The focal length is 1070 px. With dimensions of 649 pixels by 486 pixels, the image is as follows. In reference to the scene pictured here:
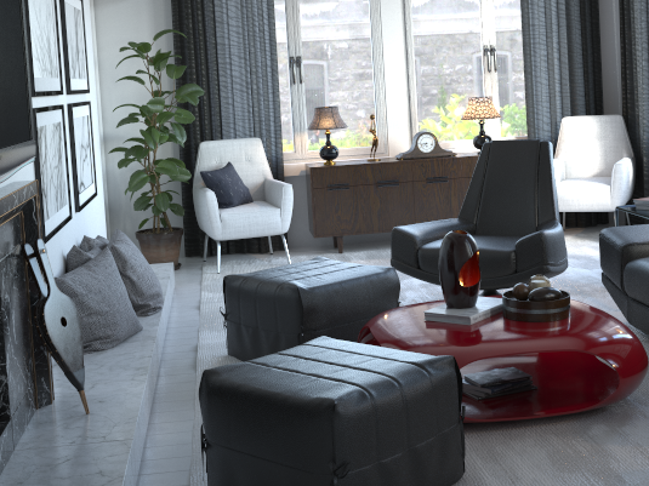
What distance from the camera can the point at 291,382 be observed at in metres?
3.03

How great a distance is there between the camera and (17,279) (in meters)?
3.48

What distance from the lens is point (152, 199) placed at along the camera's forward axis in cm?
764

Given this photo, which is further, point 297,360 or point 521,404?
point 521,404

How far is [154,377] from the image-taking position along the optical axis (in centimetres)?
437

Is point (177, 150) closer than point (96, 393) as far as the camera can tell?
No

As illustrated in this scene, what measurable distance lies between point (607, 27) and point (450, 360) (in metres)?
5.30

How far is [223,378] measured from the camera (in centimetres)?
314

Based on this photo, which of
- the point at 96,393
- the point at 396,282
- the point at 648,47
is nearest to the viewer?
the point at 96,393

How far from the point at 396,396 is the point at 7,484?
1.09 m

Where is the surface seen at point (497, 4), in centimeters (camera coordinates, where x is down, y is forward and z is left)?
(-174, 771, -127)

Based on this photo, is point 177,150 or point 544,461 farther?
point 177,150

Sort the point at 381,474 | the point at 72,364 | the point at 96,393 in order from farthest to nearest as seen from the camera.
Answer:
the point at 96,393
the point at 72,364
the point at 381,474

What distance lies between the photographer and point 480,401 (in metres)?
3.92

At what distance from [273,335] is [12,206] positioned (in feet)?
5.03

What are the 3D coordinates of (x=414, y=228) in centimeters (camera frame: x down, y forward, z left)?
(-7, 539, -45)

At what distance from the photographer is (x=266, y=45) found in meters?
7.47

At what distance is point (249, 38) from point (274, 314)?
3.40 meters

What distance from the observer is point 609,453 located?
3.33 m

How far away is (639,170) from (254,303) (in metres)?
3.96

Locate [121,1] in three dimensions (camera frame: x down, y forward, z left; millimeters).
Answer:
(-1688, 7417, 1420)

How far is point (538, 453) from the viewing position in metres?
3.39

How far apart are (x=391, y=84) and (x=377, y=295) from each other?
3.40 metres
